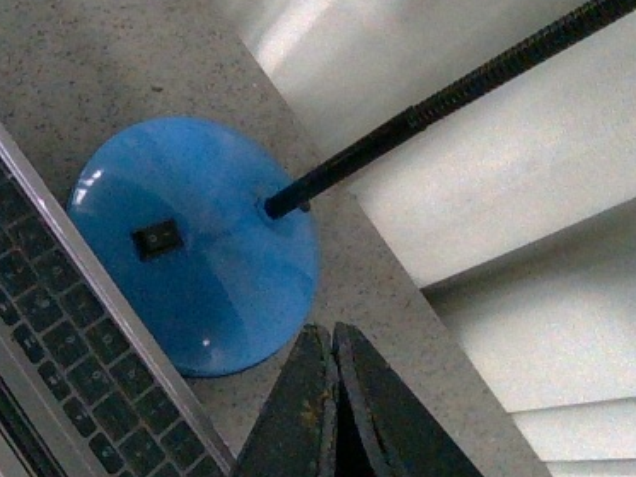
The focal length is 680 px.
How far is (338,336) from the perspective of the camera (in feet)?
0.316

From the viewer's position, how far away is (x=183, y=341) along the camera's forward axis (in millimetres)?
325

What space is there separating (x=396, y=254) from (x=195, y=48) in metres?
0.182

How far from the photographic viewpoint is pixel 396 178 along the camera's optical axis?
41.8 centimetres

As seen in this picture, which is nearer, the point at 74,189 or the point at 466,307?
the point at 74,189

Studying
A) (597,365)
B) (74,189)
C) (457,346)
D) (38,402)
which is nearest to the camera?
(38,402)

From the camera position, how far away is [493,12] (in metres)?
0.340

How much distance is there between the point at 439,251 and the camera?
0.419 meters

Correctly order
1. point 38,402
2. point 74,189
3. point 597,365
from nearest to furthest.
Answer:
point 38,402, point 74,189, point 597,365

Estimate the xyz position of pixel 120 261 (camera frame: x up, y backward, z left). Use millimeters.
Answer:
(-11, -317, 94)

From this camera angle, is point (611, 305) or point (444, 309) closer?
point (611, 305)

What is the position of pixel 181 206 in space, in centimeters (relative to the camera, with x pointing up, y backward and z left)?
(1.6, -34.0, 6.9)

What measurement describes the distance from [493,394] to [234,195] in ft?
0.701

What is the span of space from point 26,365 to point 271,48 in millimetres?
245

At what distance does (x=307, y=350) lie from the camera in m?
0.092

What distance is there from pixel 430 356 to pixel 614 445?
0.108 metres

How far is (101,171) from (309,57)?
15.0 centimetres

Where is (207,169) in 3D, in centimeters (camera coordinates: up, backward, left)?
(3.7, -35.4, 5.9)

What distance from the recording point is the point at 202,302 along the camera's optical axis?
1.092 ft

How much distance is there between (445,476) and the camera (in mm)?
72

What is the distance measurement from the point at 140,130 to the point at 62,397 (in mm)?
143

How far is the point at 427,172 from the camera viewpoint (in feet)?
1.299
